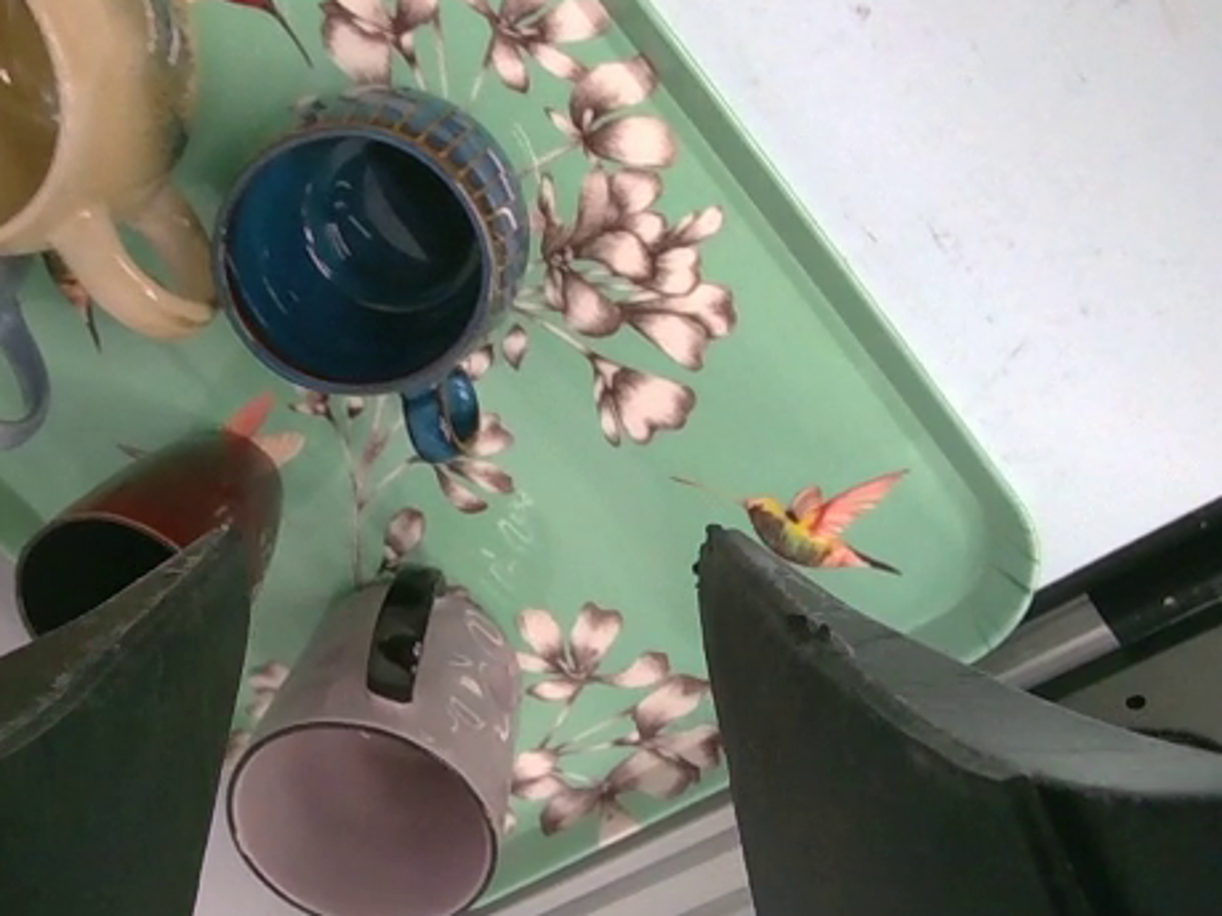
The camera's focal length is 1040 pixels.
Q1. To reach the dark blue mug from the image centre, should the gripper move towards or away from the image's left edge?
A1. towards

Q2. If this photo were printed on thin paper, held up to a light and viewed from the back, on which side would the dark blue mug be: right or left?
A2. right

